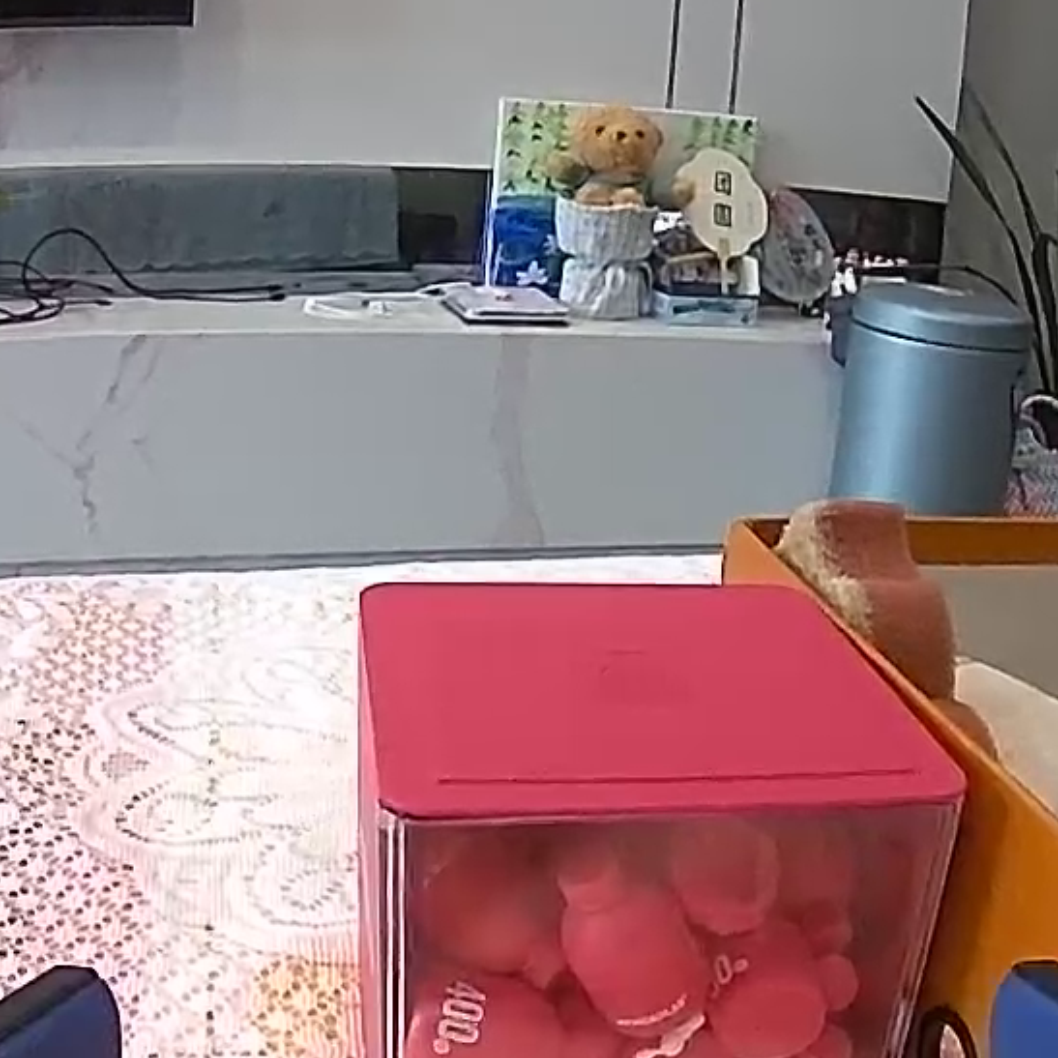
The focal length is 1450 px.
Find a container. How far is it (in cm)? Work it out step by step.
Location: (646, 913)
Edges: (360, 918), (931, 918)
Size in pixels = 931 - 360 = 571 px
Real size ≈ 11.6 cm
Distance from the camera = focal length · real size / size in pixels = 1450 · 11.6 / 571 = 29.5 cm
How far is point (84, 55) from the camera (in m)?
1.77
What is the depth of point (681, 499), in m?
1.98
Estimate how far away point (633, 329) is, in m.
1.92
